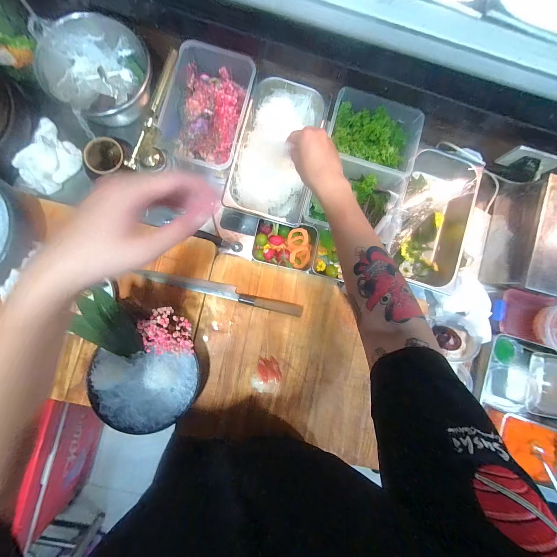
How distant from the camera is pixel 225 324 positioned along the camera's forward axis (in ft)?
1.816

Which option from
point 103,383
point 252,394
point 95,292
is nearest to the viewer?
point 95,292

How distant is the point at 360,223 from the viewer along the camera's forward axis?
1.220ft

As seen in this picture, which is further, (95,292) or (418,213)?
(418,213)

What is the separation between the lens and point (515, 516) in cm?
17.5

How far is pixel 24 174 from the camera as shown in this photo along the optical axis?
0.551m

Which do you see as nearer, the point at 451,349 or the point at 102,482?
the point at 451,349

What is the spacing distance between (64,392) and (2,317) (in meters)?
0.434

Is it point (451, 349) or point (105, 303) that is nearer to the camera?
point (105, 303)

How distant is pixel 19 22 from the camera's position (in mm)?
482

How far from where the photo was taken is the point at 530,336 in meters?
0.574

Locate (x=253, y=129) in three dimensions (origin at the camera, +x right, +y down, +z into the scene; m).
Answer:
(-0.056, -0.331, 0.581)

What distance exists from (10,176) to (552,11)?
3.671 ft

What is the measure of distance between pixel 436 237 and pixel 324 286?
31.3 centimetres

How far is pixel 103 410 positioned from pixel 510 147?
3.366 ft

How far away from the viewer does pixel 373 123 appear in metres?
0.560

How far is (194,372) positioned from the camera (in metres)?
0.484

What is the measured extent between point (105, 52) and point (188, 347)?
0.652m

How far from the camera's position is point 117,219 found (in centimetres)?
20.3

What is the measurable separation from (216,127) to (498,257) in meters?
0.737

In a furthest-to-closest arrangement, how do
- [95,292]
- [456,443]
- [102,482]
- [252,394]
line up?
[102,482]
[252,394]
[95,292]
[456,443]

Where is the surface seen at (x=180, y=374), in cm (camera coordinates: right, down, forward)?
(-17.7, 17.5, 47.4)

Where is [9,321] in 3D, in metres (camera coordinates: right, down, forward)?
(-0.198, 0.031, 0.192)
